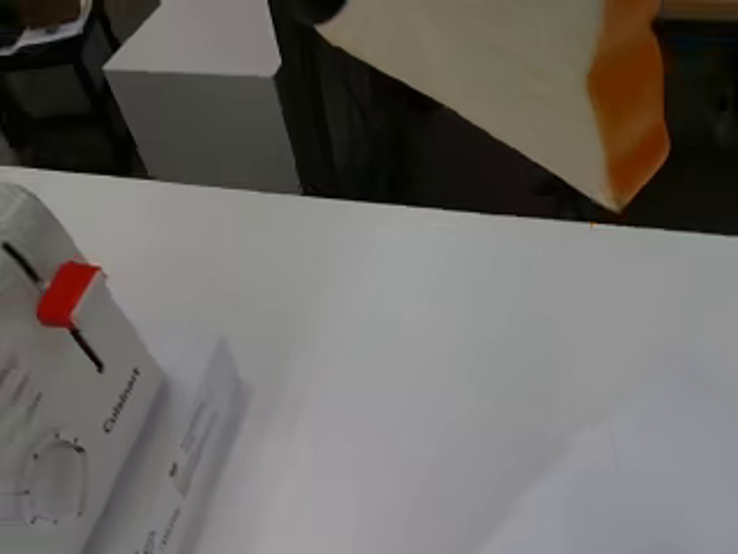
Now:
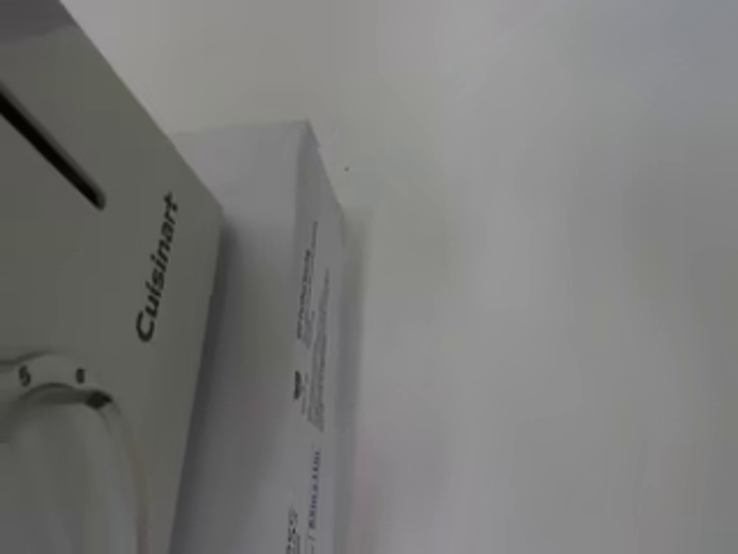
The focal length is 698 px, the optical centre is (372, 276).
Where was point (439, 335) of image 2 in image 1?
[235, 415]
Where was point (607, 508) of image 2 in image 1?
[289, 498]
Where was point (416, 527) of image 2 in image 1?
[200, 503]
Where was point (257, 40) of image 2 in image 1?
[181, 250]
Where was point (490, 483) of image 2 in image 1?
[240, 485]
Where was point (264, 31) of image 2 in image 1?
[186, 245]
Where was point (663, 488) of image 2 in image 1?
[315, 490]
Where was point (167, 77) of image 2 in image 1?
[127, 265]
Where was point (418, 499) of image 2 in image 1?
[204, 491]
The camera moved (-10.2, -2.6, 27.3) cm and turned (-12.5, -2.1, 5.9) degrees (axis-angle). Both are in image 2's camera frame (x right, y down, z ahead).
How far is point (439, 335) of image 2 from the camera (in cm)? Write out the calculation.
In image 1: (235, 415)
Lens distortion: small
Corrected for the turn = (235, 415) rotated by (12.5, 2.1, -5.9) degrees = (271, 272)
Parallax in x = 271 - 439 = -168 px
Pixels from centre = 271 - 372 = -101 px
Depth = (focal length · move right - pixels from centre · move ahead) / parallax = (698 · (-10.2) - (-101) · 27.3) / (-168) = (-7119.6 - (-2757.3)) / (-168) = -4362.3 / (-168) = 26.0 cm
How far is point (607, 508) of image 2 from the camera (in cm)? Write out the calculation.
In image 1: (289, 498)
Lens distortion: small
Corrected for the turn = (289, 498) rotated by (12.5, 2.1, -5.9) degrees = (332, 344)
Parallax in x = 332 - 607 = -275 px
Pixels from centre = 332 - 372 = -40 px
Depth = (focal length · move right - pixels from centre · move ahead) / parallax = (698 · (-10.2) - (-40) · 27.3) / (-275) = (-7119.6 - (-1092)) / (-275) = -6027.6 / (-275) = 21.9 cm
